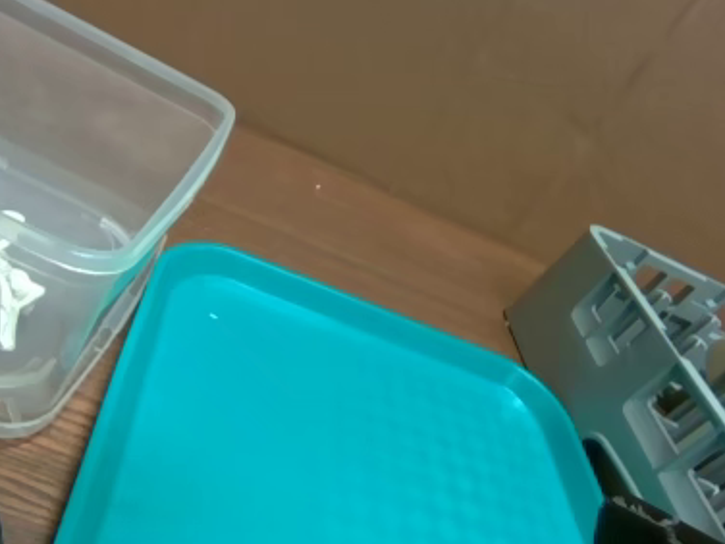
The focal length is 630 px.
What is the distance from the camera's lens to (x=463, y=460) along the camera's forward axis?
37.9 cm

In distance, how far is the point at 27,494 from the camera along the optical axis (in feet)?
0.751

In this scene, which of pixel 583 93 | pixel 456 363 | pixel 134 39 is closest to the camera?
pixel 456 363

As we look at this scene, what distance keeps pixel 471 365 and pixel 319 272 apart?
129mm

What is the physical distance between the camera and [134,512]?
0.244m

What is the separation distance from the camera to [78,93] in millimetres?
343

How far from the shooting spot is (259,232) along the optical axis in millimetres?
466

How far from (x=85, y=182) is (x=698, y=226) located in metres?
0.615

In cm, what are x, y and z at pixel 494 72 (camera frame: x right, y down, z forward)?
(11.8, -18.1, 59.1)

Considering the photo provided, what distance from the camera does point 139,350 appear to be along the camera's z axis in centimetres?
30.4

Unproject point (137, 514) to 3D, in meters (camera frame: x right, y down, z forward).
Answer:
(-0.092, 0.099, 0.245)

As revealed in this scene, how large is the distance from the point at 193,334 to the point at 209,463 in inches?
3.29

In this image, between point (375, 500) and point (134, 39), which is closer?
point (375, 500)

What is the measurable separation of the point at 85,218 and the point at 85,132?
0.170 feet

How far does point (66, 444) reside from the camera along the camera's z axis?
0.833ft

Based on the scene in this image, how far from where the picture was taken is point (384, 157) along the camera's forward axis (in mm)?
629

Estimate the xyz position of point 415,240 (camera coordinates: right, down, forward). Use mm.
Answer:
(47, -29, 590)

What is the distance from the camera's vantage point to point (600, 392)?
446 millimetres

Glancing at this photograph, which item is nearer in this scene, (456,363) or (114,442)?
(114,442)

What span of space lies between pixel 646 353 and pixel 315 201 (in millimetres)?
283

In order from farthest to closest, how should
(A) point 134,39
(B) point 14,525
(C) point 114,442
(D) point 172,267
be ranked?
1. (A) point 134,39
2. (D) point 172,267
3. (C) point 114,442
4. (B) point 14,525

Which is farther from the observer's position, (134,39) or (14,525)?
(134,39)

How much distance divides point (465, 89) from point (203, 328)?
0.368 m
